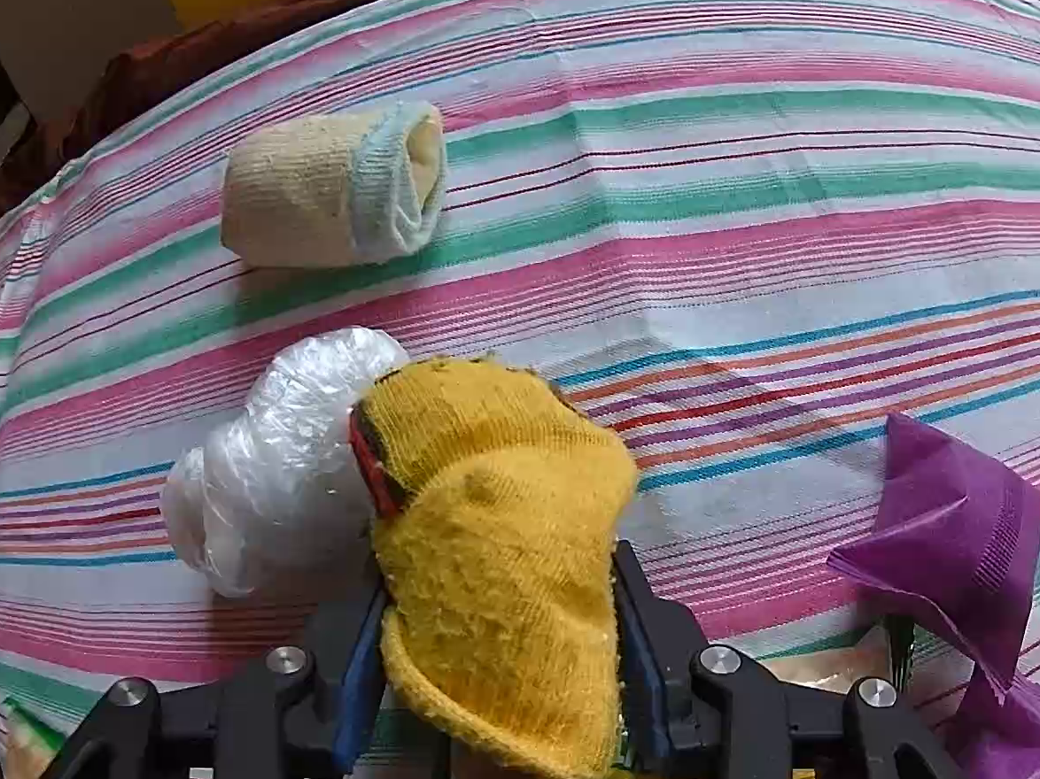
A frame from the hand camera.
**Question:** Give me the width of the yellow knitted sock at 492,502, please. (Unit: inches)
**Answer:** about 1.6 inches

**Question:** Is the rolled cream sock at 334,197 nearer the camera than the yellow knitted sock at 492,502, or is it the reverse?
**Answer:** the yellow knitted sock

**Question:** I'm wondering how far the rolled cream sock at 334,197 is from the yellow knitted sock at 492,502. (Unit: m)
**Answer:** about 0.099 metres

